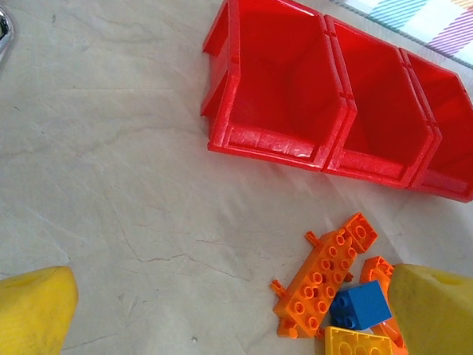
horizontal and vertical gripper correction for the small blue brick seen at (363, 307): 0.111 metres to the right; 0.147 metres down
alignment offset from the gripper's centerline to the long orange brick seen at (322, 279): 0.080 metres to the right; 0.137 metres down
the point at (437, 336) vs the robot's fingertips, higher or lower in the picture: Lower
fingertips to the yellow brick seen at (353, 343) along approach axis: 0.094 metres
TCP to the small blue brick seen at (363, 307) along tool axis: 0.111 metres
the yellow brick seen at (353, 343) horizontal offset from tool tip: 0.100 metres to the right
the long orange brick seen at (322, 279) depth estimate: 0.271 metres
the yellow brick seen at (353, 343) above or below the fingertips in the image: Below
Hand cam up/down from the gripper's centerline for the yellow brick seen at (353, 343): Down
